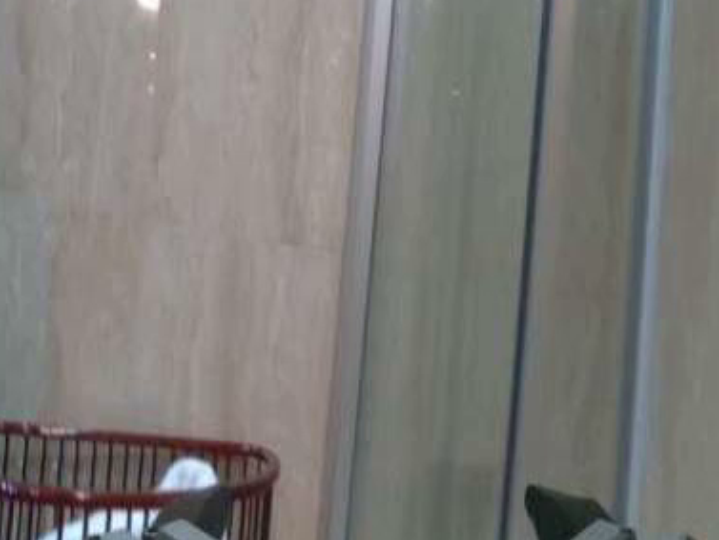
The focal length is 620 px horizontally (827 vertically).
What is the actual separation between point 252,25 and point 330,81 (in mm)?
114

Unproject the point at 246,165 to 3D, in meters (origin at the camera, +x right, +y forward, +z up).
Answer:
(-0.143, 0.785, 0.099)

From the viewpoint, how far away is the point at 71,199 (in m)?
0.72

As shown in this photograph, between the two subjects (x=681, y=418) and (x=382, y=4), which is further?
(x=681, y=418)

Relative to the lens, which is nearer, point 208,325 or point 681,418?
point 208,325

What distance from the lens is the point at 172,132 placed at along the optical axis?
0.76m

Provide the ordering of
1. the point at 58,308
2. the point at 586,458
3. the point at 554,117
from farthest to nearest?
the point at 586,458, the point at 58,308, the point at 554,117

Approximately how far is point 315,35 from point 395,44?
0.11 m

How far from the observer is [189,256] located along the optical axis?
75.9cm

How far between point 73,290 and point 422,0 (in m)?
0.51

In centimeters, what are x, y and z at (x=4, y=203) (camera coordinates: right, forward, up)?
(-40.8, 69.9, 5.7)

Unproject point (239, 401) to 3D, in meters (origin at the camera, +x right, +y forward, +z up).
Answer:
(-0.151, 0.769, -0.126)

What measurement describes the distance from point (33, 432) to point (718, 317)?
1002mm

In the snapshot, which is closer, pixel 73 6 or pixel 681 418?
pixel 73 6

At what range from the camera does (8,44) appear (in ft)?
2.32

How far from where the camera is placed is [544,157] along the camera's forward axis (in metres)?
0.47

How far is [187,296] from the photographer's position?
0.76m

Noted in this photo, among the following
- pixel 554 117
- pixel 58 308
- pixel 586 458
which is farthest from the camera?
pixel 586 458

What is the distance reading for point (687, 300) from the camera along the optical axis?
0.98m

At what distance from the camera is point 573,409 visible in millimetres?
911

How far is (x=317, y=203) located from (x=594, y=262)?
1.399ft

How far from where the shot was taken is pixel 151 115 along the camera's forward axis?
752mm

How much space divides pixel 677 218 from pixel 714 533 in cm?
38.2
